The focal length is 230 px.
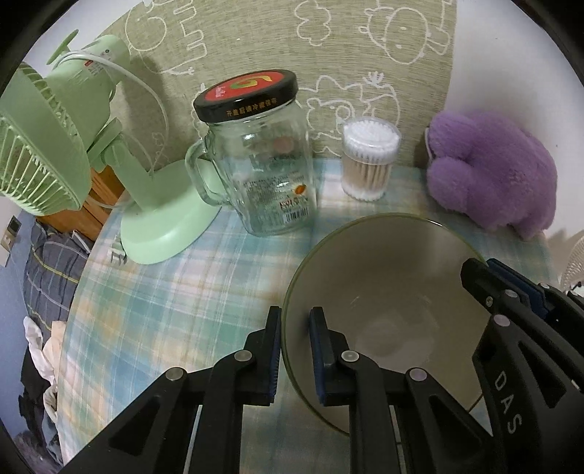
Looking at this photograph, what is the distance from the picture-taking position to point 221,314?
19.1 centimetres

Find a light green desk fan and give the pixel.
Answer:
(73,153)

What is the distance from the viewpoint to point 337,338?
92 mm

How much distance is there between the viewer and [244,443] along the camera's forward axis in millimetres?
132

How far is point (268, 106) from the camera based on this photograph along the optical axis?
11.0cm

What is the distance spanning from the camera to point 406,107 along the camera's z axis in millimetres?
194

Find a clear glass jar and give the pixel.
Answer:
(263, 175)

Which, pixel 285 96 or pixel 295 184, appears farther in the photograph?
pixel 295 184

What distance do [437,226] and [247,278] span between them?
0.535 ft

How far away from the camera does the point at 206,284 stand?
0.208 meters

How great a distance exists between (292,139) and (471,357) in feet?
0.604

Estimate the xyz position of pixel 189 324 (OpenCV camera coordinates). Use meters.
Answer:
(-0.100, 0.067, 0.189)

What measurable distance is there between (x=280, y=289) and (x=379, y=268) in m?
0.092

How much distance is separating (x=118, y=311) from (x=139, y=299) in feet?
0.136

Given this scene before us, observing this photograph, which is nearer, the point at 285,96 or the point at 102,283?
the point at 285,96

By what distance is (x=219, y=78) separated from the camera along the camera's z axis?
0.637ft

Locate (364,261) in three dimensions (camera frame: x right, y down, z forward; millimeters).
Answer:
(44, 5, 136)

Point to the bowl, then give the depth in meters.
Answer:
(387, 292), 0.141 meters

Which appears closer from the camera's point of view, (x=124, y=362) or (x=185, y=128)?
(x=124, y=362)

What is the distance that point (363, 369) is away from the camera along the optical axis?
0.070 metres
